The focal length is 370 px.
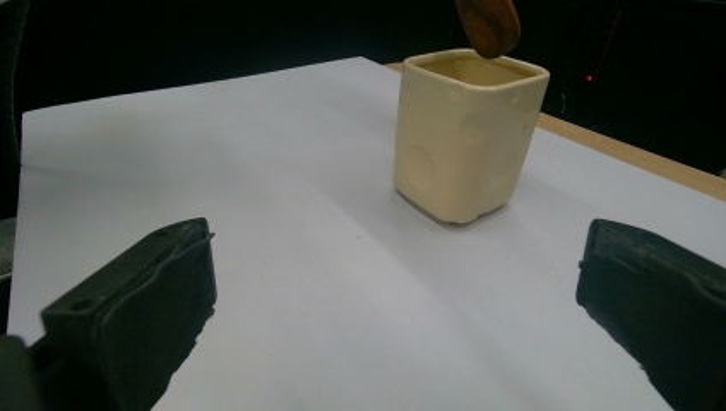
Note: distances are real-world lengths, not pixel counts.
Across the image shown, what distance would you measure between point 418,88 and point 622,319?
20.4 cm

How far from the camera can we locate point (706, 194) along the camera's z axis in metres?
0.359

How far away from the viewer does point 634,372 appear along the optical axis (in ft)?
0.629

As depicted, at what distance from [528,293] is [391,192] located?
0.137 metres

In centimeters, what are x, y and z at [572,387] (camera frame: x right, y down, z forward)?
(10.5, 9.1, 18.4)

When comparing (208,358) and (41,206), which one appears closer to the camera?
(208,358)

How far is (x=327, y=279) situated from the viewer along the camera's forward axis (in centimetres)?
24.0

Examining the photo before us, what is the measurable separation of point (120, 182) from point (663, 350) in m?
0.374

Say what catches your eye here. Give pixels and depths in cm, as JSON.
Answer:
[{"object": "cup", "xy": [466, 139], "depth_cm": 23.8}]

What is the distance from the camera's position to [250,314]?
218mm

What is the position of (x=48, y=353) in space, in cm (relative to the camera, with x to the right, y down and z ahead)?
(-4.6, 2.2, 5.4)

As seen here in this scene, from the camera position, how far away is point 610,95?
162.0 centimetres

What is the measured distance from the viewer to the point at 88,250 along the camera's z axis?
0.841 ft

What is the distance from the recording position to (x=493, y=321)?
0.217m

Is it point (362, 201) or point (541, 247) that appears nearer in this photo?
point (541, 247)

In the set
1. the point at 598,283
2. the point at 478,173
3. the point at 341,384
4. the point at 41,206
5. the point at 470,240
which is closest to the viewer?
the point at 598,283

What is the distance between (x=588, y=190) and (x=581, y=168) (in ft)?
0.144

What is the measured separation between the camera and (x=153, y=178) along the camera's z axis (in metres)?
0.332
